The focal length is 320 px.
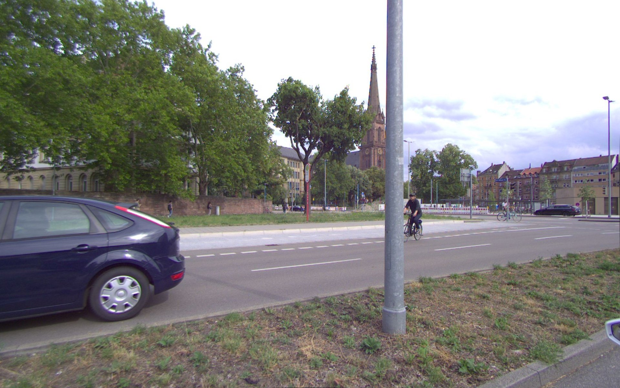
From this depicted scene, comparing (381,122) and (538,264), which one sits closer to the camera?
(381,122)

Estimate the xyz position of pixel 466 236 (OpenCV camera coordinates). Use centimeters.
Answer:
(653, 161, 1348)

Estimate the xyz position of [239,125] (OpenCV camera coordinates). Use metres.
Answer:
(-8.65, -8.06, 37.69)

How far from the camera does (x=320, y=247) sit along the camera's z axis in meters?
10.4

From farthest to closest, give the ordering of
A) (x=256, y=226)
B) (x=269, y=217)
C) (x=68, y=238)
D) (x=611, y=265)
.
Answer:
(x=269, y=217) → (x=256, y=226) → (x=611, y=265) → (x=68, y=238)

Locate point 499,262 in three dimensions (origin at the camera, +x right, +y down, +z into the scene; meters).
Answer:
(3.85, 1.31, 6.54)

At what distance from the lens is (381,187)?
3.32 metres

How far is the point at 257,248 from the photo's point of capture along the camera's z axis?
10287 millimetres

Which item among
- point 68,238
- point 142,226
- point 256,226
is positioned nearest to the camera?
point 68,238

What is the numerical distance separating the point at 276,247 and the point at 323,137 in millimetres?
16058

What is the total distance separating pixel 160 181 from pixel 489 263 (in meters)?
32.7

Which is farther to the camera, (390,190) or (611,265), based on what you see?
(611,265)

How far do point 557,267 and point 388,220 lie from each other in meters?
5.00

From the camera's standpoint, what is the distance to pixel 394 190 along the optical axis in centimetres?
332

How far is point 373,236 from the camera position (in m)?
13.9

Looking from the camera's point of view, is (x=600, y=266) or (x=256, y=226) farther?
(x=256, y=226)

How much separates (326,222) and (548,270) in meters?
13.1

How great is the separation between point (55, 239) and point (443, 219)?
21949 mm

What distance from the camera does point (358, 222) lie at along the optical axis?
1870 cm

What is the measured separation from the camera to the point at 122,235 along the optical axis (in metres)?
3.86

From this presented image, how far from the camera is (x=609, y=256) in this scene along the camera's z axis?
7501mm

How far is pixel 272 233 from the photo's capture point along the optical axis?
14989 millimetres

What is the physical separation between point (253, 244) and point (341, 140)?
52.9 ft
